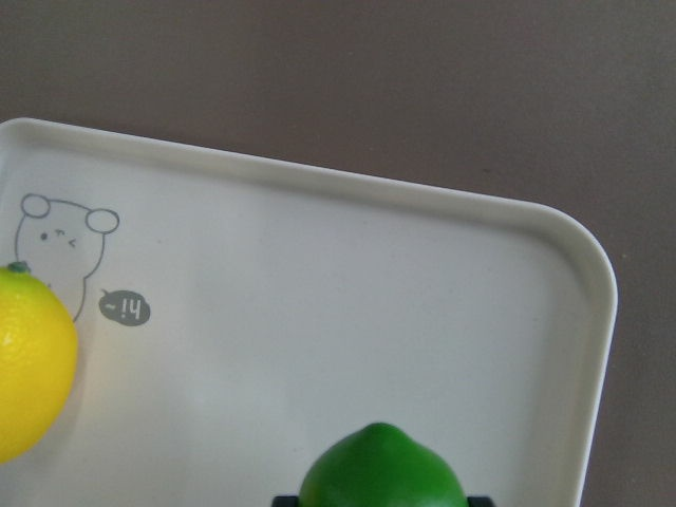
As the crow flies, point (265, 301) to the green lemon at (382, 469) is 11 cm.
As for the green lemon at (382, 469) and the tray at (318, 318), the farther away is the tray.
The image puts point (265, 301) at a depth of 22 cm.
Measured in 3D, the distance from the tray at (318, 318) to point (29, 67) is 21 cm.
From the camera's viewpoint, the farther of point (334, 301) and point (91, 145) is point (91, 145).
